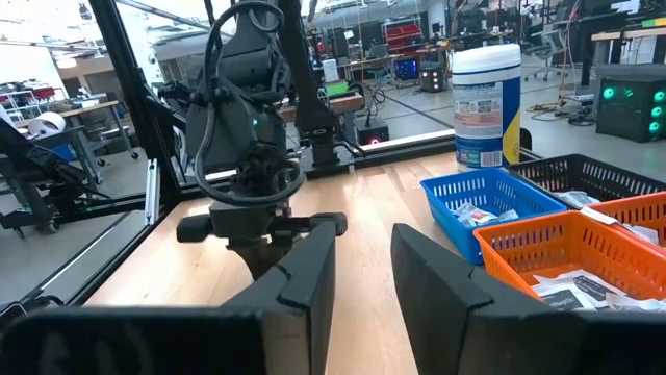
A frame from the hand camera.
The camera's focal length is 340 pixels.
- hey which is nearer the gripper tips, the orange bin located at (548, 245) or the white packet located at (560, 295)?
= white packet
